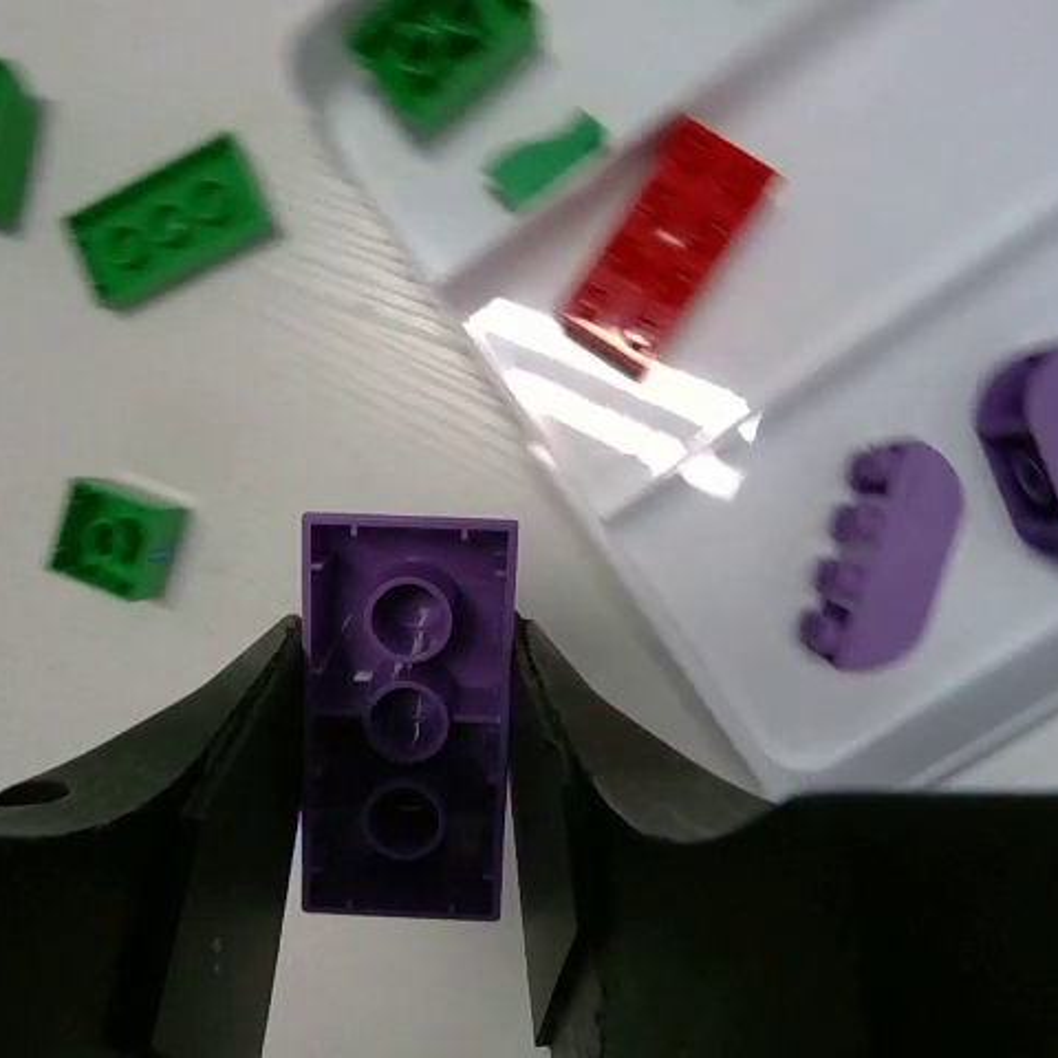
Q: Say the depth of the white divided plastic tray at pixel x=959, y=219.
[A] 18 in [B] 10 in
A: B
Q: What's the spatial distance between the small green brick at pixel x=117, y=541 and the white divided plastic tray at pixel x=959, y=219?
[A] 11 in [B] 6 in [C] 18 in
A: A
Q: If I'm looking through this camera, how far away is the small green brick at pixel x=117, y=541?
[A] 4 in [B] 11 in [C] 7 in
A: B
Q: Tell me if the small green brick at pixel x=117, y=541 is wider than 2 in.
[A] Yes [B] No
A: B
